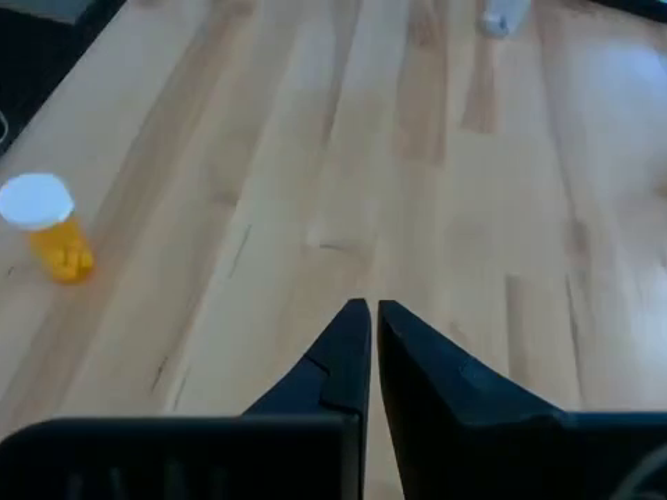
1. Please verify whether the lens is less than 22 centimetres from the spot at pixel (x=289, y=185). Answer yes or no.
no
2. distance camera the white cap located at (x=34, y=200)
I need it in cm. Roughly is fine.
19
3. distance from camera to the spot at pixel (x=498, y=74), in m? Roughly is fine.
0.41
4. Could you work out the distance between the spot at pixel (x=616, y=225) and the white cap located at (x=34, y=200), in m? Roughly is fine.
0.37
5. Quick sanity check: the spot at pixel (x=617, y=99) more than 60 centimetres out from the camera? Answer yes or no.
no
